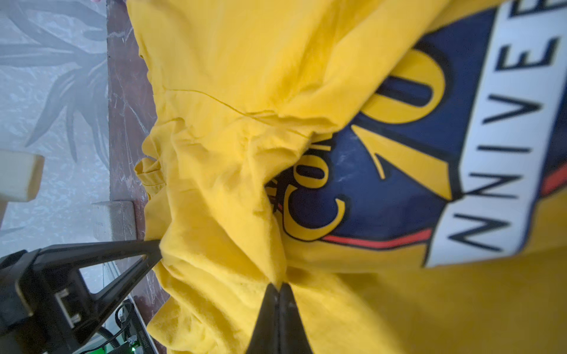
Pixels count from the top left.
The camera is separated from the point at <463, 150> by 69 mm.
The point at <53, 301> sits 134 mm from the camera.
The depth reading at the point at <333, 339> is 106 mm.
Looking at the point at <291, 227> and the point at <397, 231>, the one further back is the point at <291, 227>.
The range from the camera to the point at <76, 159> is 442 mm.
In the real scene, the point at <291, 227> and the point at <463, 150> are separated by 82 mm, point to point.
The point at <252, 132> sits 119 mm from the camera.
